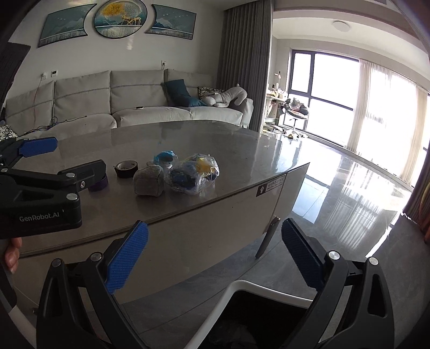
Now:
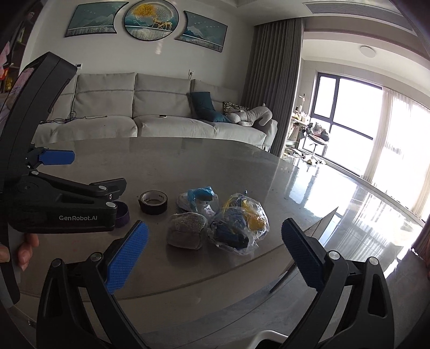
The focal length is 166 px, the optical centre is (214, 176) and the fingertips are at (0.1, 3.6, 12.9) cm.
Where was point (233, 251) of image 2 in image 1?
[185, 191]
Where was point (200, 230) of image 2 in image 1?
[156, 176]
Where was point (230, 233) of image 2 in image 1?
[180, 175]
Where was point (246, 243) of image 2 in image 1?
[194, 182]
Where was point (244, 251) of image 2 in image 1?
[195, 191]
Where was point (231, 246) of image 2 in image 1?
[183, 187]
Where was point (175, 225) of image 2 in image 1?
[137, 174]
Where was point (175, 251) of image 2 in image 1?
[144, 201]
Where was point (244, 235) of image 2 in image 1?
[191, 176]
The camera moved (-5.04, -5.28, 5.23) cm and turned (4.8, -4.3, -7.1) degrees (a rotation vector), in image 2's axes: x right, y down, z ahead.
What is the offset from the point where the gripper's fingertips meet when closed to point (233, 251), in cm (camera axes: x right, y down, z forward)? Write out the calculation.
Match in image 1: (185, 191)
Lens distortion: too large to triangulate
Depth by eye: about 18.5 cm
Right of the camera: about 2.3 cm
Down from the camera: about 9.0 cm
Offset = (right, down, depth) - fingertips = (2.3, 9.0, 18.5) - (0.1, 3.6, 12.9) = (2.2, 5.4, 5.6) cm
Would the fingertips close on that exact spot? no
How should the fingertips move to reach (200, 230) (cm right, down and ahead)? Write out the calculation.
Match in image 1: (156, 176)
Lens distortion: small
With the camera's turn undone = (156, 176) rotated by (-4.8, 4.3, 7.1) degrees = (169, 183)
Disparity in y = 183 - 230 = -47 px
Pixels from centre = 183 - 176 = 7 px
Depth = (focal length * move down - pixels from centre * move ahead) / disparity = (166 * (-5.28) - 7 * 5.23) / (-47) = (-876.48 - 36.61) / (-47) = -913.09 / (-47) = 19.4 cm
Right of the camera: about -1.8 cm
Down from the camera: about 6.5 cm
Offset = (right, down, depth) - fingertips = (-1.8, 6.5, 19.4) - (0.1, 3.6, 12.9) = (-1.9, 2.9, 6.5) cm
Would the fingertips close on that exact spot? no
